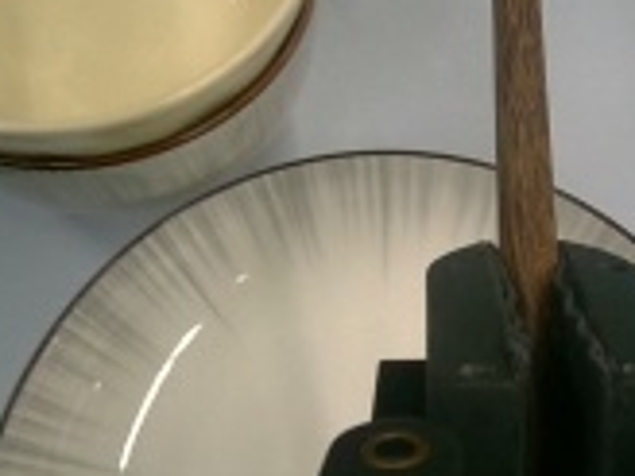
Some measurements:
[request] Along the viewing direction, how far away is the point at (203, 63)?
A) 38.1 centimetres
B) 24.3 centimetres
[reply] B) 24.3 centimetres
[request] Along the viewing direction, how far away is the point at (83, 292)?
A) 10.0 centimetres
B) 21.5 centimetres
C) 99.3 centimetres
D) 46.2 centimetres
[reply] B) 21.5 centimetres
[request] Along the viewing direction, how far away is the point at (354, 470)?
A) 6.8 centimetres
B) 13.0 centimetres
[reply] A) 6.8 centimetres
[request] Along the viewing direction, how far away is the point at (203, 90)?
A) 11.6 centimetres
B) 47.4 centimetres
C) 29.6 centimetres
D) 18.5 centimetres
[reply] D) 18.5 centimetres
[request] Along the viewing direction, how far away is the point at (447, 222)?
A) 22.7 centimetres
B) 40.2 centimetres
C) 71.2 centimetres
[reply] A) 22.7 centimetres
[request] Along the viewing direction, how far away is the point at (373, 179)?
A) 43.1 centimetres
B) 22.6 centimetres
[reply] B) 22.6 centimetres
